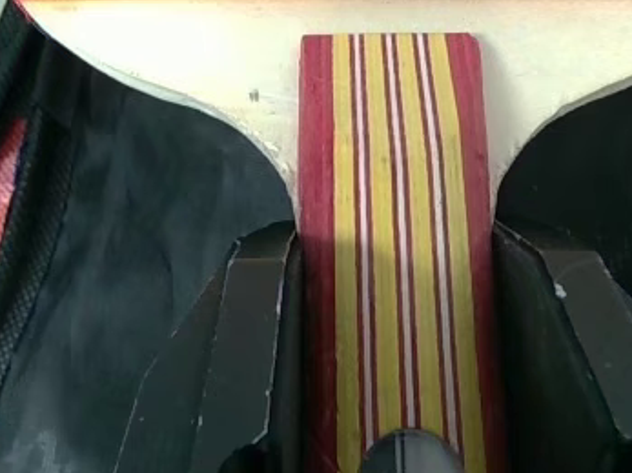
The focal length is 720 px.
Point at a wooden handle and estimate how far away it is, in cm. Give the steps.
Location: (396, 182)
Edges: (312, 321), (494, 314)
Span in pixels = √((494 - 312)² + (321 - 314)²) = 182 px
True span ≈ 2.1 cm
Distance from the camera = focal length · true span / span in pixels = 720 · 2.1 / 182 = 8.3 cm
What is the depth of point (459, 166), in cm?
8.8
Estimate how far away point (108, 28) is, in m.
0.106
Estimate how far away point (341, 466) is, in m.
0.075
